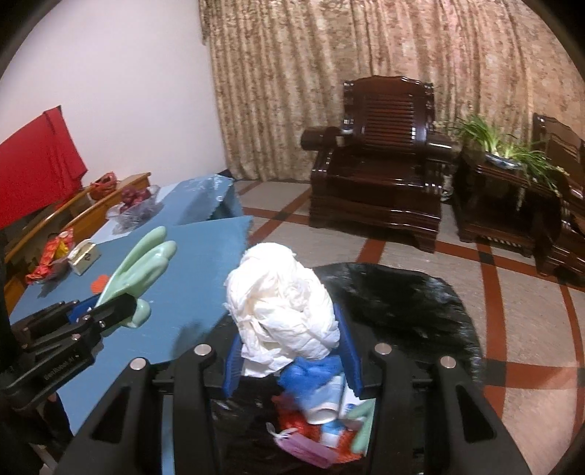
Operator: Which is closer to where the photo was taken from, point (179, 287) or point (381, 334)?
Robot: point (381, 334)
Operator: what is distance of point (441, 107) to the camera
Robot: around 1.25m
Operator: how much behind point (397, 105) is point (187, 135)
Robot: around 0.73m
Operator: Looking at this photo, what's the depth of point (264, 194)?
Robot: around 2.16m
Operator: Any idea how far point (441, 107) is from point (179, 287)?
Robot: around 1.98m
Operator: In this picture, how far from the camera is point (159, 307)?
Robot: around 0.36m
